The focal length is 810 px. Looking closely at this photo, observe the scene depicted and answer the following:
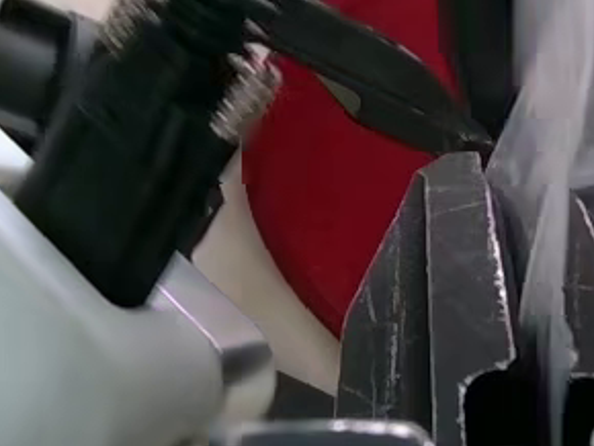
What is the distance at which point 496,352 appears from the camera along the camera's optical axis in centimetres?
6.5

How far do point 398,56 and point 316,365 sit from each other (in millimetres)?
110

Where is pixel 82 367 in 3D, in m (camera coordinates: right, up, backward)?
(-0.019, -0.013, -0.080)

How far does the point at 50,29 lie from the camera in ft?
0.41

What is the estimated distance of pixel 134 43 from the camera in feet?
0.29

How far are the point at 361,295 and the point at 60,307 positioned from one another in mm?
28

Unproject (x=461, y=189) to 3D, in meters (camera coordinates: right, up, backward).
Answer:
(0.018, 0.004, -0.086)

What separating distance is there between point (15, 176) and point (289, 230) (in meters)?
0.14

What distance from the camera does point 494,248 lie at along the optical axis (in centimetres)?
7.6

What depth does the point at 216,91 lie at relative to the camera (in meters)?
0.09

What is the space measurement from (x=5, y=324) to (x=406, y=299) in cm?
3.8

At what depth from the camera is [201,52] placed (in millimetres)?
88

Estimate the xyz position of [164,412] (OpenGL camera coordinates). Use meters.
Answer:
(-0.013, -0.019, -0.085)

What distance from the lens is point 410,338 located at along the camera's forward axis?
0.229ft

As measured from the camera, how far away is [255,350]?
96 millimetres

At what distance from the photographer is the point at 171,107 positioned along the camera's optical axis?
3.42 inches
